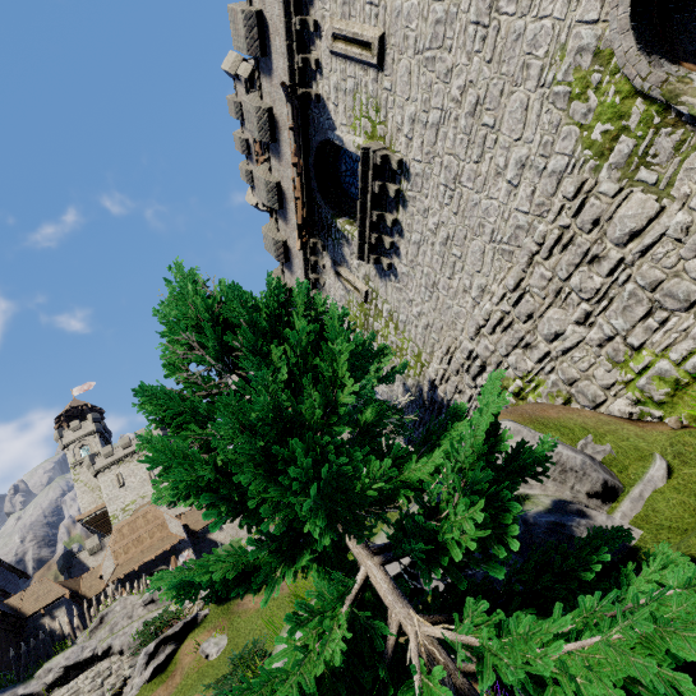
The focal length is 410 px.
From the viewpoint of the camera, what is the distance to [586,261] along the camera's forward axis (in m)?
8.42

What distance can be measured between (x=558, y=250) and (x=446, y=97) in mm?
4580

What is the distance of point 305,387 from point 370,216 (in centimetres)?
1056

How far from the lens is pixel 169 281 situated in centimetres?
599

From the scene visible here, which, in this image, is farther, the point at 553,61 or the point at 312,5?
the point at 312,5

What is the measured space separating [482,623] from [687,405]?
6.79 meters

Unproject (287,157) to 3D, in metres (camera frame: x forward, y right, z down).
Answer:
(16.49, -2.49, -7.83)

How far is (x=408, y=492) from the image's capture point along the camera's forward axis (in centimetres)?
384

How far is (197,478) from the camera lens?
333 cm

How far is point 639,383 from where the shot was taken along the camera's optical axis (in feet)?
26.4

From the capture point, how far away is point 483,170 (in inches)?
387

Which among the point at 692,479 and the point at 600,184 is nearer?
the point at 692,479

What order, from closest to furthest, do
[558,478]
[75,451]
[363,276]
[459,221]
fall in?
1. [558,478]
2. [459,221]
3. [363,276]
4. [75,451]

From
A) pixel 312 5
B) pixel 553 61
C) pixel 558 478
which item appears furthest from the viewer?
pixel 312 5

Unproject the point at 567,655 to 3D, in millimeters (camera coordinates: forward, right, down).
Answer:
(2199, 1130, 1587)

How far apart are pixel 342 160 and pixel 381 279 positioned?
486 cm

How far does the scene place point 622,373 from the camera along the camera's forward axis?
27.5 feet

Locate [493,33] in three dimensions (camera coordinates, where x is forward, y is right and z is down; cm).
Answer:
(823, 294, -639)

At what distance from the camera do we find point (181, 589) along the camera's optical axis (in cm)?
395

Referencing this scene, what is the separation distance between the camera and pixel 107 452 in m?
59.4

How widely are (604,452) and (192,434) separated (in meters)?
6.91

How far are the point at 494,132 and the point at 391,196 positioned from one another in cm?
395

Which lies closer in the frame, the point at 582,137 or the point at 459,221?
the point at 582,137
